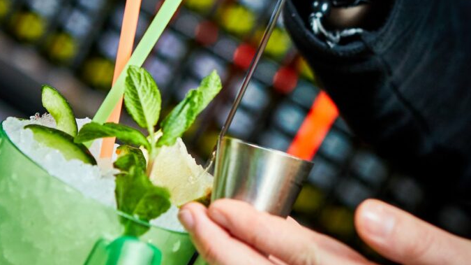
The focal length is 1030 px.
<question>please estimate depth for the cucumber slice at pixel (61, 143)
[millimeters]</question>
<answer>~452 millimeters.</answer>
